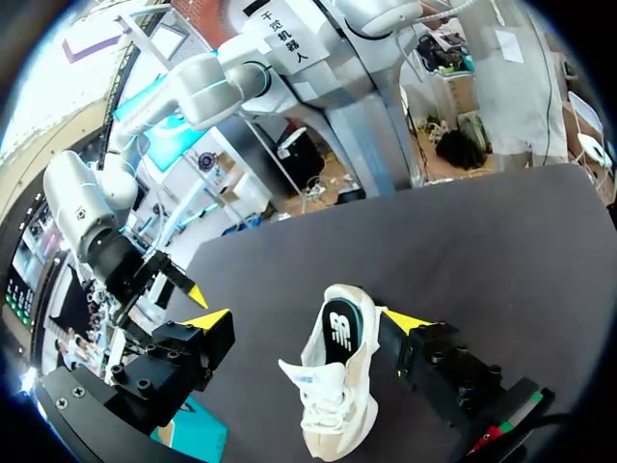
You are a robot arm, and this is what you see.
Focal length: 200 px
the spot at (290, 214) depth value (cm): 219
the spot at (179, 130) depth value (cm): 108
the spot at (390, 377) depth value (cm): 24
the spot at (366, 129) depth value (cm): 62
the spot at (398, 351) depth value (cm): 8
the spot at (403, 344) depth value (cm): 8
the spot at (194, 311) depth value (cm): 64
